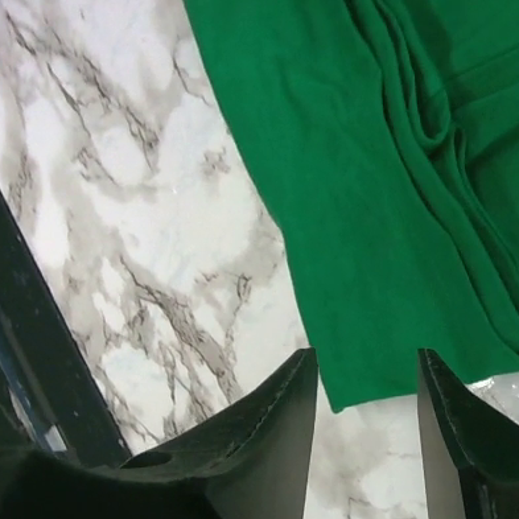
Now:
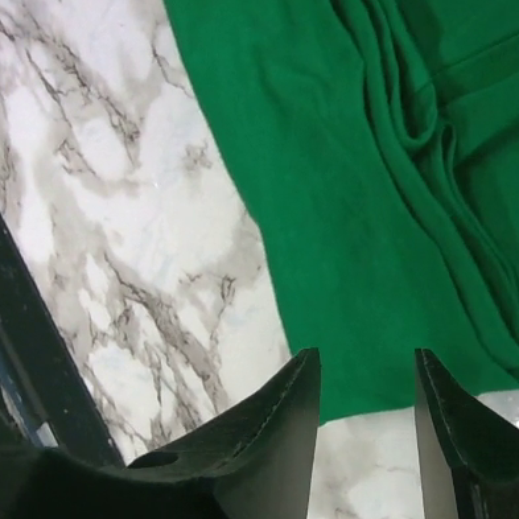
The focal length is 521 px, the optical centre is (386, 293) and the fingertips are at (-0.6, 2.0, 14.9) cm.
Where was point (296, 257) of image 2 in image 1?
[316, 252]
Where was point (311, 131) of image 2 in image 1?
[330, 135]
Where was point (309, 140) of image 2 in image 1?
[329, 143]
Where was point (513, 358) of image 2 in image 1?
out of view
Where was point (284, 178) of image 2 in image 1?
[305, 178]
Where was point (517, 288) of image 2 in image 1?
out of view
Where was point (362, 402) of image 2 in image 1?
[378, 388]
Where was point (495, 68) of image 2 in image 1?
[502, 75]
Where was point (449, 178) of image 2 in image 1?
[462, 175]
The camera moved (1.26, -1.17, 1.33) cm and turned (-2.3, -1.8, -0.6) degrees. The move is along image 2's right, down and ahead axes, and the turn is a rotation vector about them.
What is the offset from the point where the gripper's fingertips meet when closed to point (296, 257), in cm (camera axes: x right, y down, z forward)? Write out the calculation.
Match in image 1: (316, 252)
Lens distortion: small
Without the rotation = (316, 252) rotated by (2.3, 1.8, 0.6) degrees = (333, 230)
Shift in x = 333 - 296 = 37 px
Pixels from centre = 333 - 386 = -53 px
Depth = (focal length · move right - pixels from centre · move ahead) / shift = (521 · 1.26 - (-53) · 1.33) / 37 = (656.46 - (-70.49)) / 37 = 726.95 / 37 = 19.6 cm
Right of the camera = (x - centre x) · depth / focal length = (296 - 386) · 19.6 / 521 = -3.4 cm
Down from the camera = (y - centre y) · depth / focal length = (257 - 293) · 19.6 / 521 = -1.4 cm
From the fingertips = (right, down, depth) - fingertips = (-3.4, -1.4, 19.6) - (-0.6, 2.0, 14.9) = (-2.8, -3.4, 4.7) cm
Between the fingers? no
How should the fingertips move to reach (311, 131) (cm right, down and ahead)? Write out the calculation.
Match in image 1: (330, 135)
Lens distortion: small
Without the rotation = (330, 135) rotated by (2.3, 1.8, 0.6) degrees = (348, 112)
Shift in x = 348 - 311 = 37 px
Pixels from centre = 348 - 386 = -38 px
Depth = (focal length · move right - pixels from centre · move ahead) / shift = (521 · 1.26 - (-38) · 1.33) / 37 = (656.46 - (-50.54)) / 37 = 707 / 37 = 19.1 cm
Right of the camera = (x - centre x) · depth / focal length = (311 - 386) · 19.1 / 521 = -2.7 cm
Down from the camera = (y - centre y) · depth / focal length = (131 - 293) · 19.1 / 521 = -5.9 cm
From the fingertips = (right, down, depth) - fingertips = (-2.7, -5.9, 19.1) - (-0.6, 2.0, 14.9) = (-2.1, -7.9, 4.2) cm
Between the fingers? no
